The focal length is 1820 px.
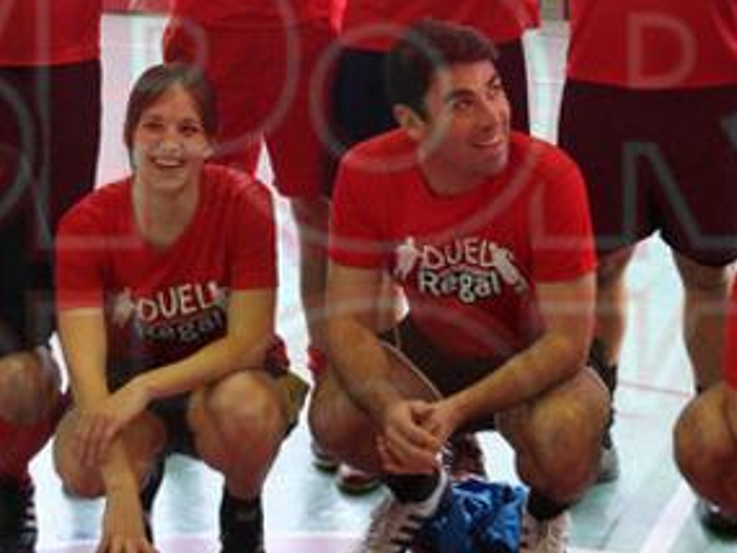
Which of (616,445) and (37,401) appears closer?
(37,401)

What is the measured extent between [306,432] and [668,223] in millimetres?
1314

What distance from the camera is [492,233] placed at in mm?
4108

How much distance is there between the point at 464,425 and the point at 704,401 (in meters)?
0.55

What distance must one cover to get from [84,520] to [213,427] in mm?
688

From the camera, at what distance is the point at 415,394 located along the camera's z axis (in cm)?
420

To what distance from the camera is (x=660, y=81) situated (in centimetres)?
447

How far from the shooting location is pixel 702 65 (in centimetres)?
444

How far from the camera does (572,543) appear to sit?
4481 millimetres

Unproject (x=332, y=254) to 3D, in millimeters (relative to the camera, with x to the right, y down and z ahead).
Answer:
(-82, -50, 4129)

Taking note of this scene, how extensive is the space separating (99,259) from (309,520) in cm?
94

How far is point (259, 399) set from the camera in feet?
13.4

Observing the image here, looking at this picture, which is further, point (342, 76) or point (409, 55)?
point (342, 76)

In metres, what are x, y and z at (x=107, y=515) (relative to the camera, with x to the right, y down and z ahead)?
(-0.55, 0.50, 3.90)

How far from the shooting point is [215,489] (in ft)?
15.9

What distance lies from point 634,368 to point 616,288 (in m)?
1.22

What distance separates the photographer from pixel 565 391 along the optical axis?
4.07 metres

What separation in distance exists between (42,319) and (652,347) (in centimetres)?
237

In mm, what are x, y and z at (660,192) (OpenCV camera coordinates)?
(731, -210, 4529)

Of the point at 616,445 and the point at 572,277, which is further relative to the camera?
the point at 616,445

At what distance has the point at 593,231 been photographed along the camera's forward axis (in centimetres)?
455
